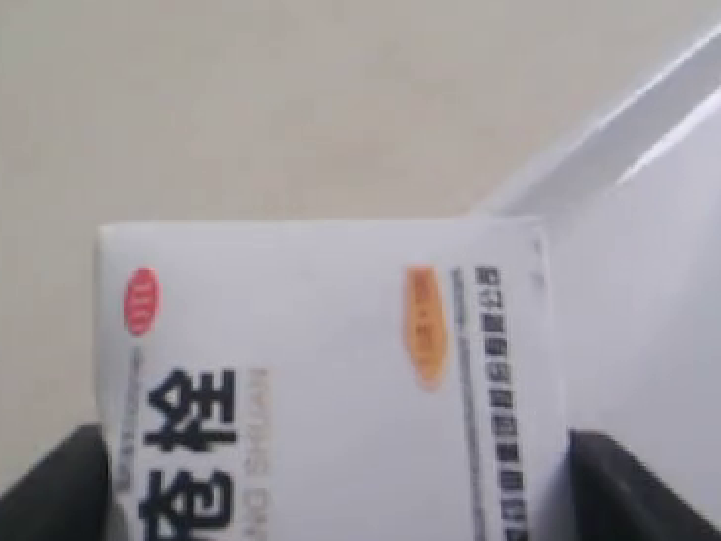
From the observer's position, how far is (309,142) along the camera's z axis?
0.268 m

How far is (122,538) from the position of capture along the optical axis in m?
0.100

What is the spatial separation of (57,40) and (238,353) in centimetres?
21.3

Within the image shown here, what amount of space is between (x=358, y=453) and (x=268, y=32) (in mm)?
213

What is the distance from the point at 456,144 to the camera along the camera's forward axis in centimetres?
26.9

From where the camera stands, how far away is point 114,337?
0.106 m

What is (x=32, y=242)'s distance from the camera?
24.5 centimetres

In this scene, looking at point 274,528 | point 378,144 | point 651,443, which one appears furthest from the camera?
point 378,144

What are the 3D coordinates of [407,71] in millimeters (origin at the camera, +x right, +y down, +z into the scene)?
(14, -59, 286)

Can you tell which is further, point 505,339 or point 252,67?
point 252,67

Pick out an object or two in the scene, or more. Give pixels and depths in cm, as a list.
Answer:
- box (331, 482): 10.1 cm

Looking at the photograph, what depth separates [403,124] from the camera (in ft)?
0.896

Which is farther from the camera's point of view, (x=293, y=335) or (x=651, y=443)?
(x=651, y=443)

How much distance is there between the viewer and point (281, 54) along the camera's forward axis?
0.288m

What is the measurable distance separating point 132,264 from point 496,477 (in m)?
0.046

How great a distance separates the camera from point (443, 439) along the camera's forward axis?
0.104 metres

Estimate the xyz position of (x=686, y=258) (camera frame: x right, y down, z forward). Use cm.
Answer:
(8.3, -0.3, 24.9)

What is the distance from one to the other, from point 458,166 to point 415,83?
0.110 ft
